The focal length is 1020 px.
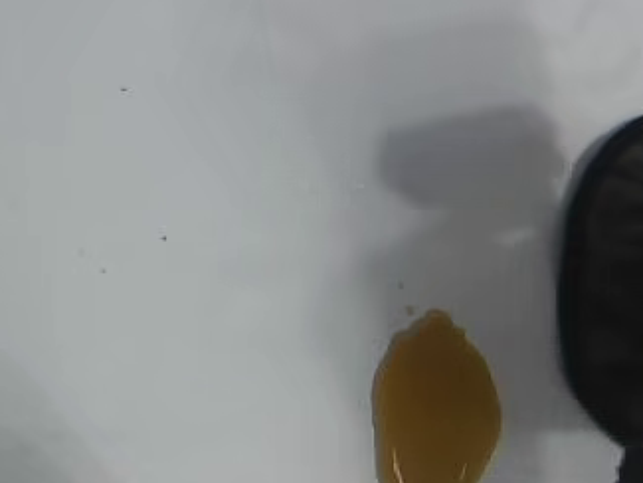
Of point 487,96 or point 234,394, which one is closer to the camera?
point 234,394

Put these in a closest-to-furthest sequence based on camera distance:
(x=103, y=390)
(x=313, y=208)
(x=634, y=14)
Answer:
(x=103, y=390) → (x=313, y=208) → (x=634, y=14)

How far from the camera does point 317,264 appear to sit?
1.161ft

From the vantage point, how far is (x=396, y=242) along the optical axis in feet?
1.212

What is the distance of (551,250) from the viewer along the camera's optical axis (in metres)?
0.398

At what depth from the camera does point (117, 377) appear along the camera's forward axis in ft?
1.035

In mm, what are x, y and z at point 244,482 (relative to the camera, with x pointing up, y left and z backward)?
(-78, 25, -327)

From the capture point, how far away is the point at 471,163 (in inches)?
15.35

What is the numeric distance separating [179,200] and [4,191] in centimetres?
5.6

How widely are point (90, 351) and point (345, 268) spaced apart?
9.5cm

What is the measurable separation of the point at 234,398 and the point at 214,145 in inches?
3.37

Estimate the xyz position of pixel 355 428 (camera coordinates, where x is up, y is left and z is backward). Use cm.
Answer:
(-6.4, -1.1, -34.9)

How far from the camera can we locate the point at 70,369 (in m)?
0.310

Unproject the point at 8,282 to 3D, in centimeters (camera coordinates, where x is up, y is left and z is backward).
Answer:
(-1.2, 9.5, -30.6)

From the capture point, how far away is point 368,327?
0.358m

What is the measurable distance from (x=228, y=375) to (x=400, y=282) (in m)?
0.074

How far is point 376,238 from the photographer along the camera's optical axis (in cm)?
36.7

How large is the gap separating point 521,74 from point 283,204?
11.8 centimetres

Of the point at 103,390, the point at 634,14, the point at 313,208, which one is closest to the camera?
the point at 103,390

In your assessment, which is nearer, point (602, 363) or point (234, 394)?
point (234, 394)

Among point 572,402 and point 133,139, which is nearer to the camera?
point 133,139

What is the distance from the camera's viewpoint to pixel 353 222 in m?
0.363

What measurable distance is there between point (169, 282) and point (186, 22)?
0.090 meters
